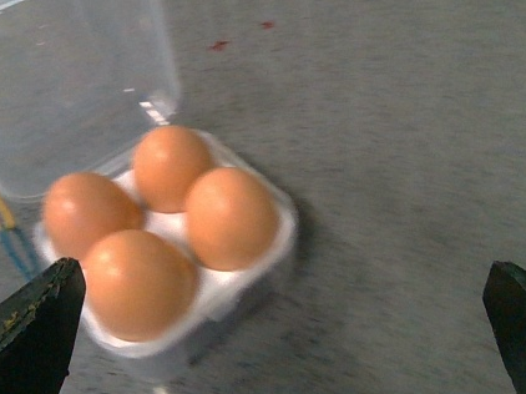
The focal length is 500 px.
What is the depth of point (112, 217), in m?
0.223
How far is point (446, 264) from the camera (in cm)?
23.1
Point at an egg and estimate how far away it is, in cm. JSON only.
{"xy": [141, 281], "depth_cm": 17.9}
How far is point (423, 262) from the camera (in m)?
0.234
